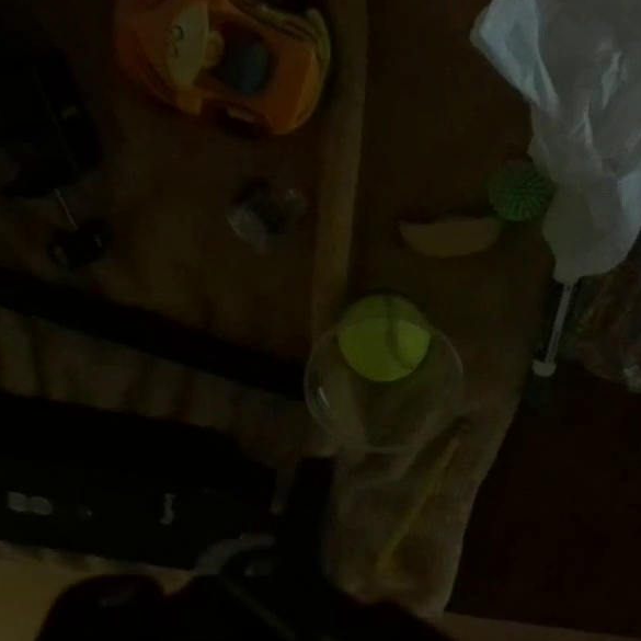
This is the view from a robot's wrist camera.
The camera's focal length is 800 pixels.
Q: The tan cloth at (427, 575) — depth in cm? A rough figure will do.
A: ~69 cm
Q: Calculate the distance from the spiky green ball at (521, 190) to the white plastic bag at (592, 121). [cm] A rough figure will do.
A: ~6 cm
Q: For a two-finger grasp, how wide is the spiky green ball at (521, 190) in cm? A rough figure will do.
A: ~4 cm
Q: In this picture, how far from the camera is the spiky green ball at (521, 190) in cm? A rough figure will do.
A: ~50 cm
Q: Of the pale wedge at (453, 237) and the orange toy at (226, 61), which has the smaller depth?
A: the orange toy
